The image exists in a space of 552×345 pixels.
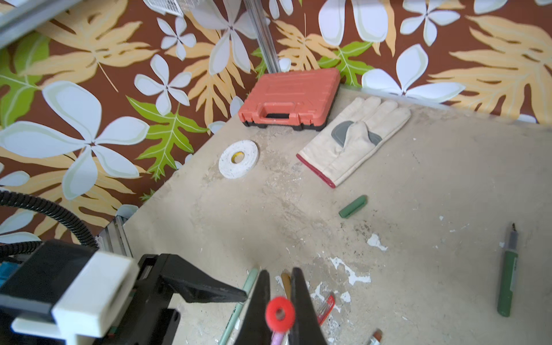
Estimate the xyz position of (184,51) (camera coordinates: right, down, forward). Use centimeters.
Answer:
(-25.7, -31.8, 54.9)

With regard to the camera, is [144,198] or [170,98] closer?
[170,98]

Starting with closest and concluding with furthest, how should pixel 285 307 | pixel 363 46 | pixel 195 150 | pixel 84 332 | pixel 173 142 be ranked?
pixel 285 307, pixel 84 332, pixel 363 46, pixel 173 142, pixel 195 150

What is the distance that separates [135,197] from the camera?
61.3 cm

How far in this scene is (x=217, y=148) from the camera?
0.61m

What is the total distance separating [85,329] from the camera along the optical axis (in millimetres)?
98

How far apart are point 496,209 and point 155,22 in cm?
77.5

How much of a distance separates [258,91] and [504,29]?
1.691ft

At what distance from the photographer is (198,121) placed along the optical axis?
2.155ft

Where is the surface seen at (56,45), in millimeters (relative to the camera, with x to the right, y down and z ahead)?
(-435, -235, 385)

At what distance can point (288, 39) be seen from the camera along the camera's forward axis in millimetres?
642

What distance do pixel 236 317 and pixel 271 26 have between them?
2.519ft

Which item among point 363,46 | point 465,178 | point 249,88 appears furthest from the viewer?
point 249,88

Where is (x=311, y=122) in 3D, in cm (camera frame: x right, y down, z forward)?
(9.3, -11.6, 48.5)

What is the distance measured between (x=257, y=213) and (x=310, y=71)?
1.340 feet

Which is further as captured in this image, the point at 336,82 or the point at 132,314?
the point at 336,82

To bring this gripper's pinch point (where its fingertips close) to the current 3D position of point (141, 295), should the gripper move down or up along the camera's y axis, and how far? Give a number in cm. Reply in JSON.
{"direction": "down", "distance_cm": 4.4}

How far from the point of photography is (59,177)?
0.47 m

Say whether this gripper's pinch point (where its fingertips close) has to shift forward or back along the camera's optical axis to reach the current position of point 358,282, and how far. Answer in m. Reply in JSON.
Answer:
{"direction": "forward", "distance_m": 0.214}

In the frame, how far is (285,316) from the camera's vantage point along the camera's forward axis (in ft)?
0.21

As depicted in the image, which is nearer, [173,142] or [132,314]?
[132,314]

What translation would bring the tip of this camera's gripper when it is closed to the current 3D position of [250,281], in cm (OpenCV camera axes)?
(-4.5, 13.8, 26.3)

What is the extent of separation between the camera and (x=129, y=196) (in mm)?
597

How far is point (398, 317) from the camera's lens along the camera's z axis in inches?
10.73

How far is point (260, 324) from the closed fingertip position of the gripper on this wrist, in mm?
32

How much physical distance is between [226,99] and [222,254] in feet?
1.65

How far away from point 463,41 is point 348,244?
1.350ft
